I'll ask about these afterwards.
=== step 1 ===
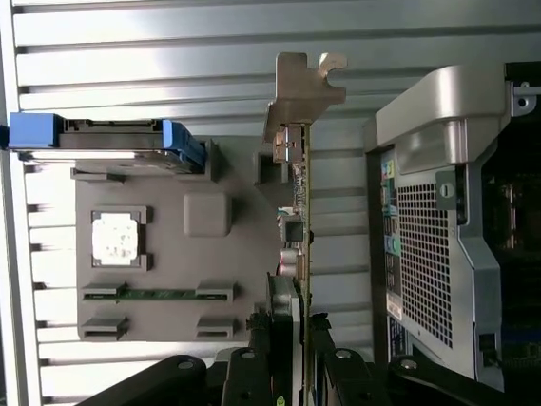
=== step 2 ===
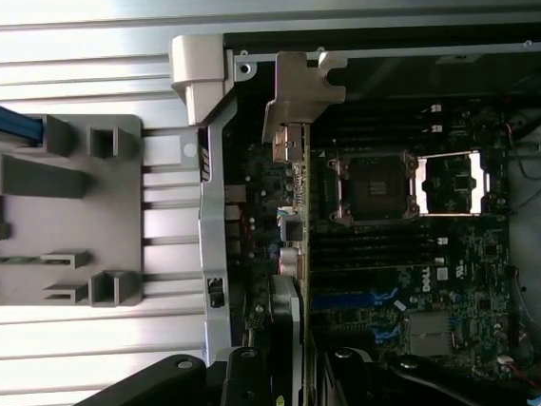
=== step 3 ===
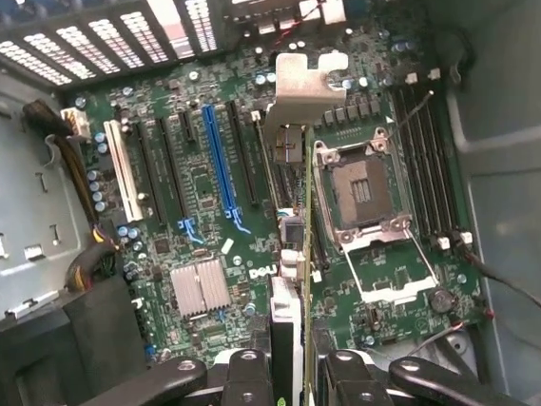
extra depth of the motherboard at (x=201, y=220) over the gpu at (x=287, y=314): 188 mm
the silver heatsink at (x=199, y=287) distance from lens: 321 mm
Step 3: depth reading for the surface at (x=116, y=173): 324 mm
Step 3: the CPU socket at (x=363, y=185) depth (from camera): 333 mm
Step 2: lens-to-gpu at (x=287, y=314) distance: 143 mm
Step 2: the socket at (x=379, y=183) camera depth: 394 mm
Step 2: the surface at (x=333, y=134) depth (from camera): 392 mm
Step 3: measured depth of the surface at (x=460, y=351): 357 mm
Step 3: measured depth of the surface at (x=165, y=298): 328 mm
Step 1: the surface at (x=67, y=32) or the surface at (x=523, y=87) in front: the surface at (x=523, y=87)
